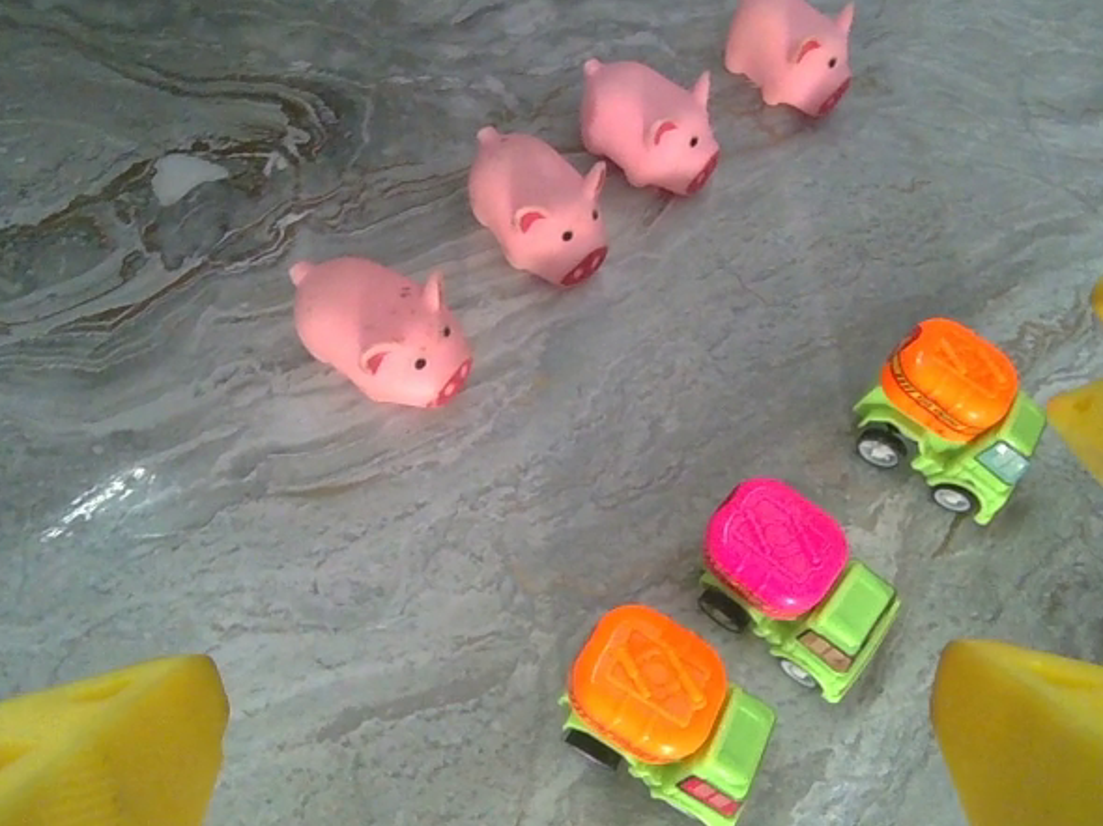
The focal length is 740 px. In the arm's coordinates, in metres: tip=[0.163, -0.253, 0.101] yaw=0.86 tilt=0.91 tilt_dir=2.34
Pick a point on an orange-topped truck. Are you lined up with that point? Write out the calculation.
Orange-topped truck: pixel (666, 722)
Where the gripper would land if lowered vertically: (527, 726)
Error right in the picture ≈ 0.025 m
Error up in the picture ≈ -0.001 m
Picture right, in the arm's axes = (cos(yaw), sin(yaw)) = (cos(0.86), sin(0.86)) = (0.652, 0.758)
Picture up, in the arm's axes = (-sin(yaw), cos(yaw)) = (-0.758, 0.652)
Move = error right × picture right + error up × picture up = 0.025 × (0.652, 0.758) + (-0.001) × (-0.758, 0.652) = (0.017, 0.018) m
New position = tip + move = (0.163, -0.253) + (0.017, 0.018) = (0.180, -0.235) m
Length of the move = √(0.017² + 0.018²) = 0.025 m
Lined up (within 0.02 m)? 0.025 ≥ 0.02, so no
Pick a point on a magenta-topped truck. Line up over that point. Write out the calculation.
Magenta-topped truck: pixel (797, 583)
Where the gripper would land if lowered vertically: (527, 726)
Error right in the picture ≈ 0.055 m
Error up in the picture ≈ 0.026 m
Picture right, in the arm's axes = (cos(yaw), sin(yaw)) = (cos(0.86), sin(0.86)) = (0.652, 0.758)
Picture up, in the arm's axes = (-sin(yaw), cos(yaw)) = (-0.758, 0.652)
Move = error right × picture right + error up × picture up = 0.055 × (0.652, 0.758) + 0.026 × (-0.758, 0.652) = (0.016, 0.059) m
New position = tip + move = (0.163, -0.253) + (0.016, 0.059) = (0.179, -0.194) m
Length of the move = √(0.016² + 0.059²) = 0.061 m
Lined up before moving (within 0.02 m)? 0.061 ≥ 0.02, so no
